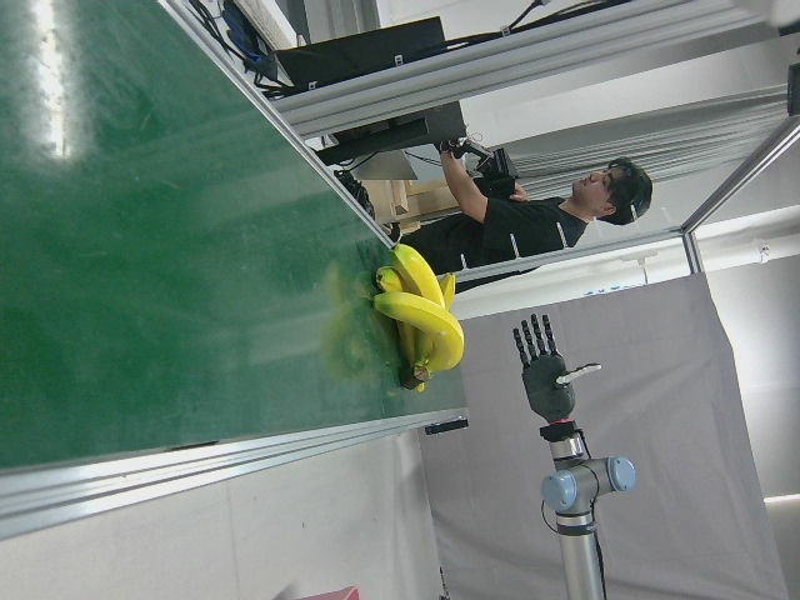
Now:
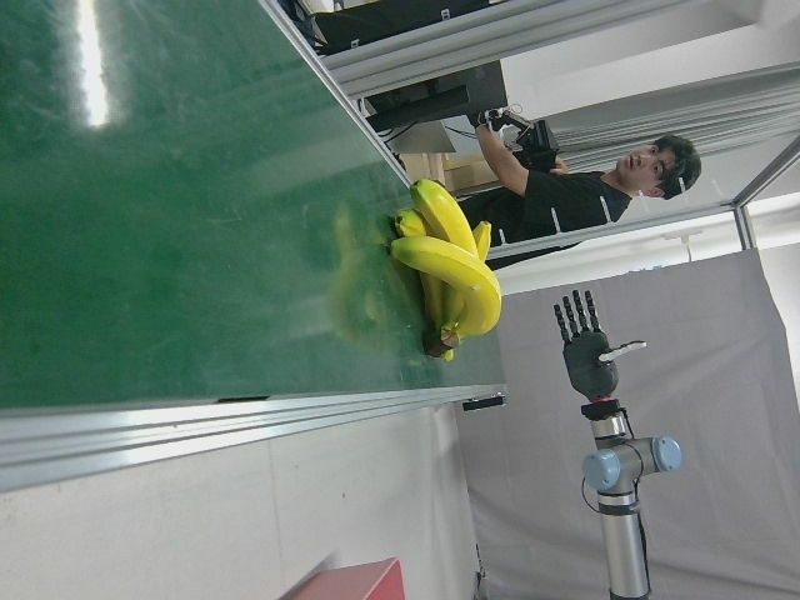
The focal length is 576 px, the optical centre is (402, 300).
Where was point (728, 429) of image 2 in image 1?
[680, 447]
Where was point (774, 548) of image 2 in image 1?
[726, 562]
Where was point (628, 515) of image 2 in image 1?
[585, 535]
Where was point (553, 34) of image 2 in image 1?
[503, 79]
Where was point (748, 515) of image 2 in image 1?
[701, 531]
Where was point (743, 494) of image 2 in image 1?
[696, 510]
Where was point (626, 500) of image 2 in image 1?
[584, 520]
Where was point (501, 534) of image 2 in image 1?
[465, 556]
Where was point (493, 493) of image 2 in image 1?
[456, 515]
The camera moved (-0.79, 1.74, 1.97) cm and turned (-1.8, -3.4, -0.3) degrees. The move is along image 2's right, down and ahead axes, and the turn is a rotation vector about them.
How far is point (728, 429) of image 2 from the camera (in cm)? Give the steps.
Match in image 1: (680, 447)
Lens distortion: small
With the camera's turn undone = (680, 447) rotated by (1.8, 3.4, 0.3) degrees = (720, 434)
Parallax in x = 720 − 728 = -8 px, too small to triangulate
Depth by eye ≈ 146.9 cm
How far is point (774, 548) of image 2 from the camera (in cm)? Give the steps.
Match in image 1: (726, 562)
Lens distortion: small
With the camera's turn undone = (726, 562) rotated by (1.8, 3.4, 0.3) degrees = (766, 551)
Parallax in x = 766 − 774 = -8 px, too small to triangulate
Depth by eye ≈ 139.7 cm
